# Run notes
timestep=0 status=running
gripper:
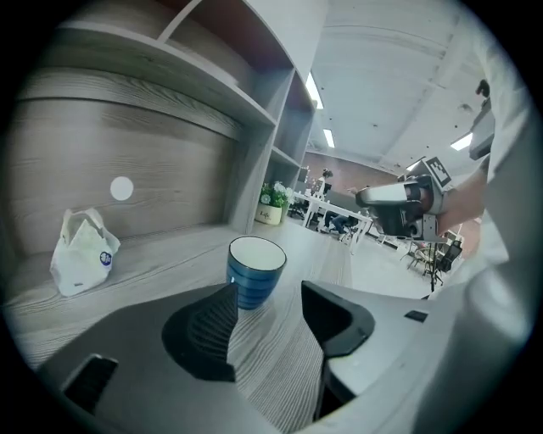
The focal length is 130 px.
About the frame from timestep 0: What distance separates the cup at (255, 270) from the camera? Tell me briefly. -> 5.2 in, roughly.
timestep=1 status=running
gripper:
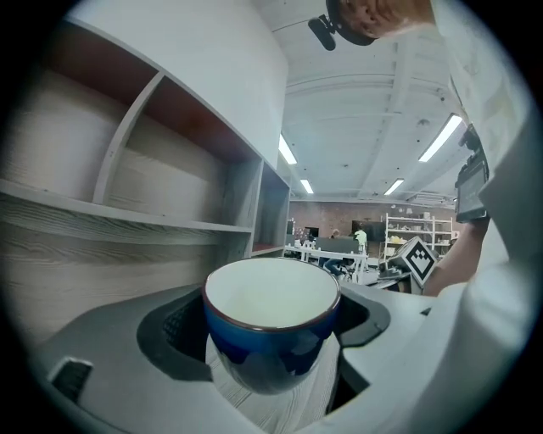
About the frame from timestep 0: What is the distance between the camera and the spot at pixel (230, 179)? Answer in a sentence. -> It's about 16.2 in away.
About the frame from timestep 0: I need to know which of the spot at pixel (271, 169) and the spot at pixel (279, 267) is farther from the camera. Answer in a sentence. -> The spot at pixel (271, 169) is further away.
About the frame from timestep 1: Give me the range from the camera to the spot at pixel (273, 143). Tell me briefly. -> 27.9 in from the camera.
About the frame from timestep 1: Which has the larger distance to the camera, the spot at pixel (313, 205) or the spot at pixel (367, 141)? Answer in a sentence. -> It's the spot at pixel (313, 205).
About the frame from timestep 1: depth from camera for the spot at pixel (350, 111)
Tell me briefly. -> Looks like 57.1 in.
